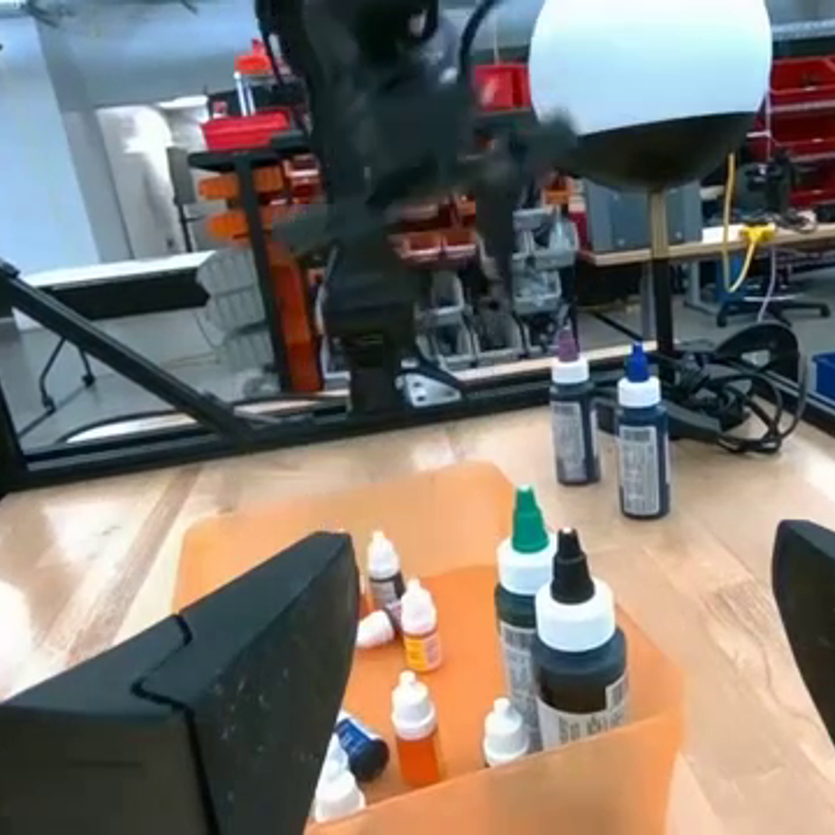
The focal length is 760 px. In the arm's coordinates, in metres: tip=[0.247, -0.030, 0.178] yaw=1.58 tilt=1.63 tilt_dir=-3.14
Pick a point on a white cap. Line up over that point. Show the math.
White cap: at (414, 715)
Spot straight below the gripper: below the image
Offset right in the image ≈ -0.061 m
Offset up in the image ≈ 0.150 m
Image right, in the arm's axes = (cos(yaw), sin(yaw)) = (cos(1.58), sin(1.58)) = (-0.009, 1.000)
Image up, in the arm's axes = (-sin(yaw), cos(yaw)) = (-1.000, -0.009)
Move = offset right · image right + offset up · image up = -0.061 · (-0.009, 1.000) + 0.150 · (-1.000, -0.009) = (-0.149, -0.062) m
New position = tip + move = (0.247, -0.030) + (-0.149, -0.062) = (0.098, -0.092) m
Length of the move = √((-0.149)² + (-0.062)²) = 0.161 m
Lined up to begin with (within 0.02 m)? 0.161 ≥ 0.02, so no
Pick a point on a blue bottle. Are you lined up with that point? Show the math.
Blue bottle: at (641, 404)
Spot straight below the gripper: below the image
Offset right in the image ≈ 0.070 m
Offset up in the image ≈ 0.372 m
Image right, in the arm's axes = (cos(yaw), sin(yaw)) = (cos(1.58), sin(1.58)) = (-0.009, 1.000)
Image up, in the arm's axes = (-sin(yaw), cos(yaw)) = (-1.000, -0.009)
Move = offset right · image right + offset up · image up = 0.070 · (-0.009, 1.000) + 0.372 · (-1.000, -0.009) = (-0.373, 0.067) m
New position = tip + move = (0.247, -0.030) + (-0.373, 0.067) = (-0.126, 0.037) m
Length of the move = √((-0.373)² + 0.067²) = 0.379 m
Lined up (within 0.02 m)? 0.379 ≥ 0.02, so no
